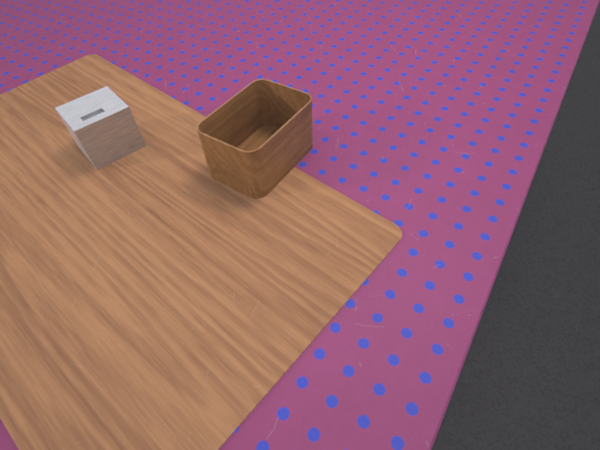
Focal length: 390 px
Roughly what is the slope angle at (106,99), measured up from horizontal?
~0 degrees
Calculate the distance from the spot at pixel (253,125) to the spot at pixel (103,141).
~7 in
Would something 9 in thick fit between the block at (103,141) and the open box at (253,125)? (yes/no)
No
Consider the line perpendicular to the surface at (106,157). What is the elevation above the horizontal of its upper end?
~0 degrees
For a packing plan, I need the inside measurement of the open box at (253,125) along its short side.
~3 in
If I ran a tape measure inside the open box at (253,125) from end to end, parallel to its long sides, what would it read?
~5 in
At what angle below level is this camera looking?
~51 degrees
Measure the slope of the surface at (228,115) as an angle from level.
~90 degrees
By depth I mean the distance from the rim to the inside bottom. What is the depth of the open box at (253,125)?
~3 in
